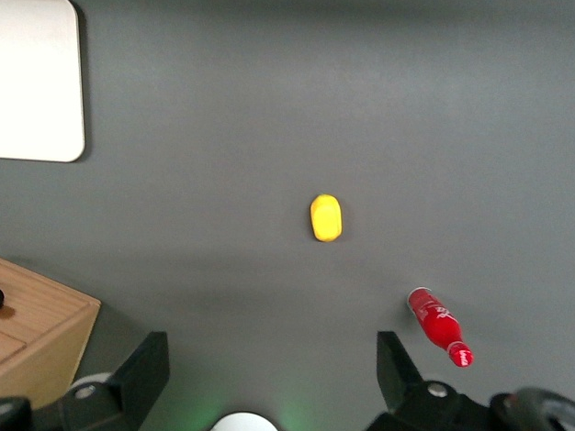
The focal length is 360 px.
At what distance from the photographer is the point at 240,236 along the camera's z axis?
0.635 meters

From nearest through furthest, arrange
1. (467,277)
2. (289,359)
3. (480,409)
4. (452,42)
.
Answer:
(480,409) < (452,42) < (467,277) < (289,359)

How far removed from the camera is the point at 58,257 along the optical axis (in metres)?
0.657

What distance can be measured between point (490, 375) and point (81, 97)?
0.900m

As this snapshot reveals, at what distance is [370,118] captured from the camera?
1.925 feet

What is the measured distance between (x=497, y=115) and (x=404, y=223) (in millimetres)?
233

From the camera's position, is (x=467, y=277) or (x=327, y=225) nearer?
(x=327, y=225)

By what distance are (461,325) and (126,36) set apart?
30.50 inches

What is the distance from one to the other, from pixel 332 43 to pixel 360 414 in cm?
68.9

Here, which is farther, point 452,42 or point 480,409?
point 452,42

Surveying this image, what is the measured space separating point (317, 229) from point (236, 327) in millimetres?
253

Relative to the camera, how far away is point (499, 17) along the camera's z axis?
54.9 centimetres

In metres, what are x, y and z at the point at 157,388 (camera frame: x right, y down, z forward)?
(-0.047, 0.063, 0.128)

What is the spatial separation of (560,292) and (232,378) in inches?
24.90

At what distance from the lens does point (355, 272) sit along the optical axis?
2.096 ft

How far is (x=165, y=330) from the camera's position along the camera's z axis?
677 mm

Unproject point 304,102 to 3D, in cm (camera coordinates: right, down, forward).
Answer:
(2.8, -18.8, 58.6)

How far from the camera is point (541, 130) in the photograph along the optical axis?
578 mm

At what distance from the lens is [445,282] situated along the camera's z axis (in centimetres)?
63.6

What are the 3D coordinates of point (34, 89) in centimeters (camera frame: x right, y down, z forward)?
(-42.9, -21.4, 59.9)

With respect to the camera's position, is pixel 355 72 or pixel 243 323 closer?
pixel 355 72

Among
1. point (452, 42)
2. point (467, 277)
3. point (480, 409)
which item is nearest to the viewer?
point (480, 409)

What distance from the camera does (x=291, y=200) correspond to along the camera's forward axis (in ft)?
2.028
